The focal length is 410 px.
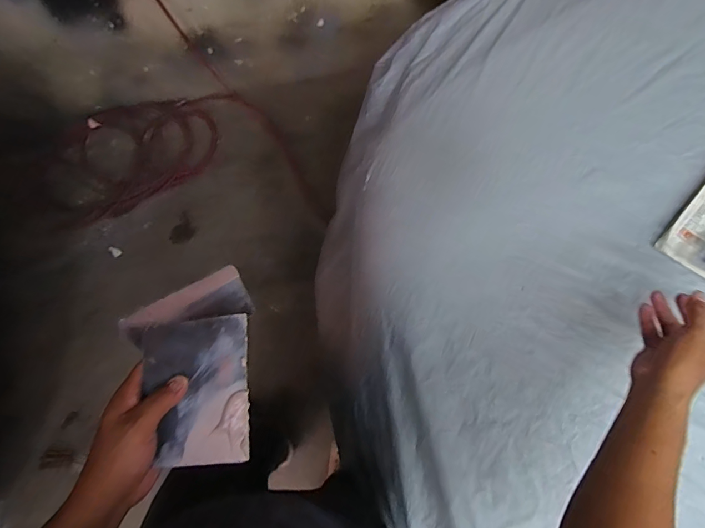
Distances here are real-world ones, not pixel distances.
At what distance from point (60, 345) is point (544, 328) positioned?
166.8 cm

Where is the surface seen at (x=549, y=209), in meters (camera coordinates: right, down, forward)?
(0.326, -0.090, 0.683)

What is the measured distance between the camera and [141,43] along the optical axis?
59.54 inches

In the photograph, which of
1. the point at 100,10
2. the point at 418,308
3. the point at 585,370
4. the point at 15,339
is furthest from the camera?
the point at 15,339

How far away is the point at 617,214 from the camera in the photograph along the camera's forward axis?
2.136 feet

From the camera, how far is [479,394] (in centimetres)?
65.2

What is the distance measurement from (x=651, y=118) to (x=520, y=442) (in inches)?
22.35

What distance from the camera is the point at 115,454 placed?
13.70 inches

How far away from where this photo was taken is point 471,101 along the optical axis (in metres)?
0.789

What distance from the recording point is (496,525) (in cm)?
61.8

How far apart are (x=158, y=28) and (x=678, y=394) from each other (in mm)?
1739

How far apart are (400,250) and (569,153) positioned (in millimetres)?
330

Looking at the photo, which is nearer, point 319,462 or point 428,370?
point 428,370

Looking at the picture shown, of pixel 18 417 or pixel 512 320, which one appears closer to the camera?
pixel 512 320

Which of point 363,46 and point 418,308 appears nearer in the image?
point 418,308

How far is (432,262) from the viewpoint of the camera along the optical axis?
28.94 inches

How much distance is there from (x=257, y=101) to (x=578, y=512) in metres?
1.799

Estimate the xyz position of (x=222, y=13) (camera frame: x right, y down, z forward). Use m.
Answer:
(-0.448, -0.869, 1.431)

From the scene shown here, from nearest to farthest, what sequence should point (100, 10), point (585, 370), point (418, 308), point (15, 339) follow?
point (585, 370), point (418, 308), point (100, 10), point (15, 339)

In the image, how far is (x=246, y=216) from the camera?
5.615ft

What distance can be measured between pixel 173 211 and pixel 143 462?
1.485 m

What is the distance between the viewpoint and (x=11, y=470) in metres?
1.360

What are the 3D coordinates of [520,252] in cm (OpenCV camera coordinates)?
(27.6, -1.9, 67.8)
